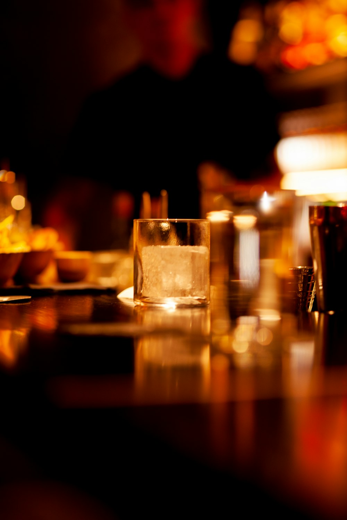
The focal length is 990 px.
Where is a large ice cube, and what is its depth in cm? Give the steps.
Position in the image: (175, 271)
Endpoints: (143, 272), (209, 270)
Apparent span = sqrt((209 - 143)^2 + (272 - 270)^2) = 66 px
Real span: about 7.4 cm
Distance = focal length * real span / apparent span = 990 * 7.4 / 66 = 111.0 cm
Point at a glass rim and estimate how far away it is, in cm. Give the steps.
Position in the image: (171, 220)
Endpoints: (134, 220), (209, 220)
Apparent span = 209 - 134 = 75 px
Real span: about 8.4 cm
Distance = focal length * real span / apparent span = 990 * 8.4 / 75 = 110.9 cm
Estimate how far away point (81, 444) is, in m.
0.661
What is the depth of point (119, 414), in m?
0.650
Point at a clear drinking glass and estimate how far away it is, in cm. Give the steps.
Position in the image: (171, 262)
Endpoints: (170, 219), (172, 306)
Apparent span = sqrt((172 - 170)^2 + (306 - 219)^2) = 87 px
Real span: about 9.8 cm
Distance = focal length * real span / apparent span = 990 * 9.8 / 87 = 111.5 cm
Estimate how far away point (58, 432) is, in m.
0.673
